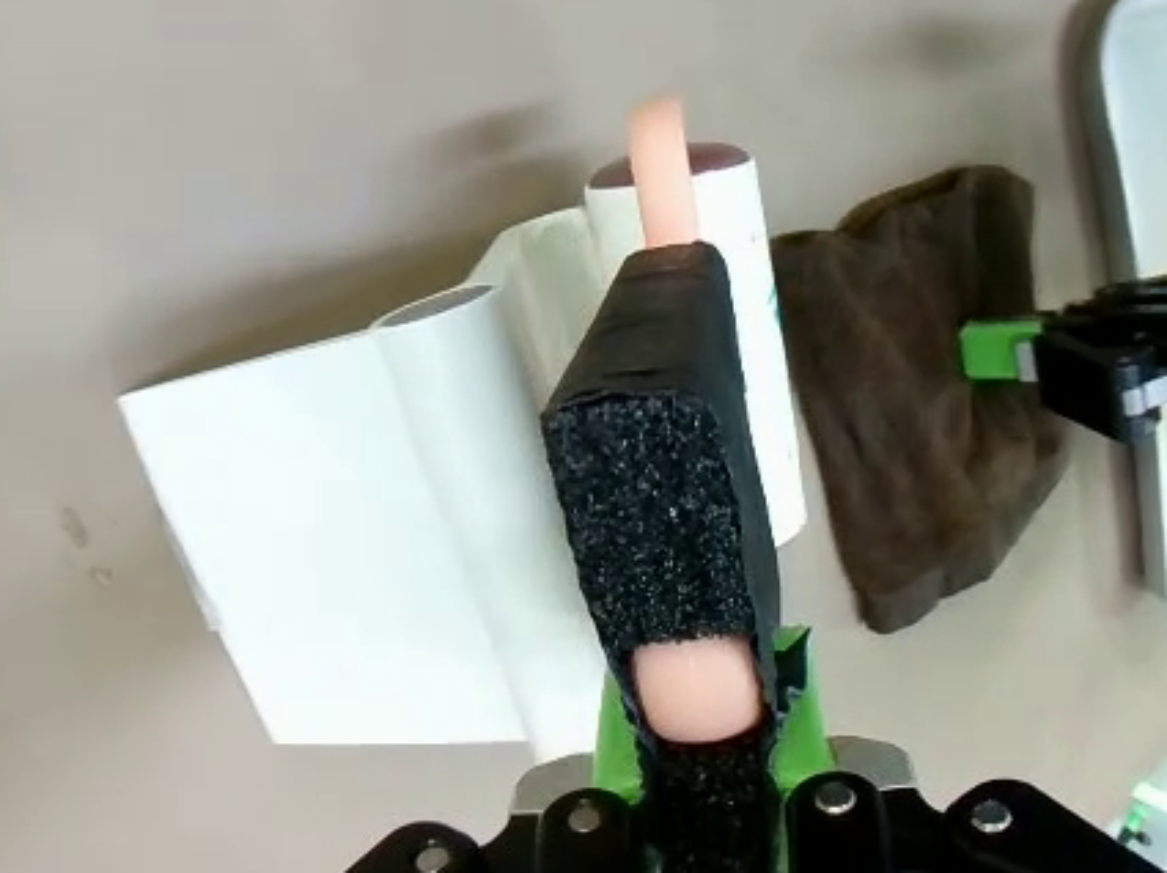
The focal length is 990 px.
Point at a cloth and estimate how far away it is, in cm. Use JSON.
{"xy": [937, 462], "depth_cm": 37.9}
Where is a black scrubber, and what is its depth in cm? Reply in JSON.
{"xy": [643, 418], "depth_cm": 9.4}
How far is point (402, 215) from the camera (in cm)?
26.0
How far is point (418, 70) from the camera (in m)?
0.257
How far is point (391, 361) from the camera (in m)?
0.179
